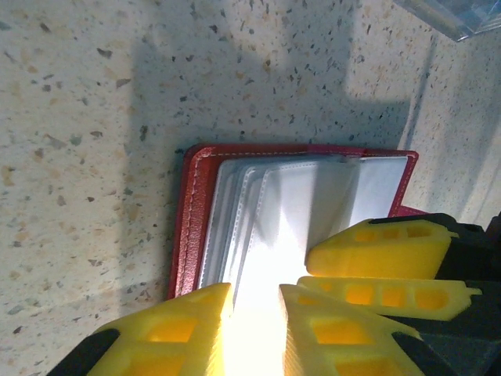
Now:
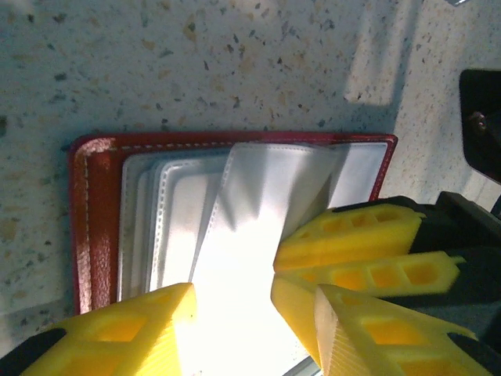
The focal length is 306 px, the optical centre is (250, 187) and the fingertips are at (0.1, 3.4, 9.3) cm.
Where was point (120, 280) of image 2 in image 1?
[203, 262]
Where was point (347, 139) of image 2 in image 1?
[376, 154]
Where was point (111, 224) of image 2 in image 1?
[205, 214]
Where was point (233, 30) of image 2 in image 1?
[295, 64]
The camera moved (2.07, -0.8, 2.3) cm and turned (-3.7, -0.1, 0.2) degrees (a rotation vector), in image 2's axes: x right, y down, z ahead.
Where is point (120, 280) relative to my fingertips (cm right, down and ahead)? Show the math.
In image 1: (203, 262)
Lens distortion: small
Corrected for the turn = (203, 262) rotated by (3.7, 0.1, -0.2) degrees = (204, 241)
Parallax in x = 204 - 120 = 84 px
Pixels from centre = 204 - 250 = -46 px
Depth = (focal length · move right - pixels from centre · move ahead) / parallax = (306 · 2.07 - (-46) · 2.3) / 84 = (633.42 - (-105.8)) / 84 = 739.22 / 84 = 8.8 cm
Right of the camera = (x - centre x) · depth / focal length = (120 - 250) · 8.8 / 306 = -3.7 cm
Down from the camera = (y - centre y) · depth / focal length = (280 - 187) · 8.8 / 306 = 2.7 cm
From the fingertips = (right, down, depth) - fingertips = (-3.7, 2.7, 8.8) - (0.1, 3.4, 9.3) = (-3.8, -0.7, -0.5) cm
Between the fingers? maybe
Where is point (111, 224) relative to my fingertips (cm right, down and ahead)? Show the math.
In image 1: (205, 214)
Lens distortion: small
Corrected for the turn = (205, 214) rotated by (3.7, 0.1, -0.2) degrees = (206, 194)
Parallax in x = 206 - 111 = 95 px
Pixels from centre = 206 - 250 = -44 px
Depth = (focal length · move right - pixels from centre · move ahead) / parallax = (306 · 2.07 - (-44) · 2.3) / 95 = (633.42 - (-101.2)) / 95 = 734.62 / 95 = 7.7 cm
Right of the camera = (x - centre x) · depth / focal length = (111 - 250) · 7.7 / 306 = -3.5 cm
Down from the camera = (y - centre y) · depth / focal length = (224 - 187) · 7.7 / 306 = 0.9 cm
From the fingertips = (right, down, depth) - fingertips = (-3.5, 0.9, 7.7) - (0.1, 3.4, 9.3) = (-3.6, -2.5, -1.6) cm
Between the fingers? no
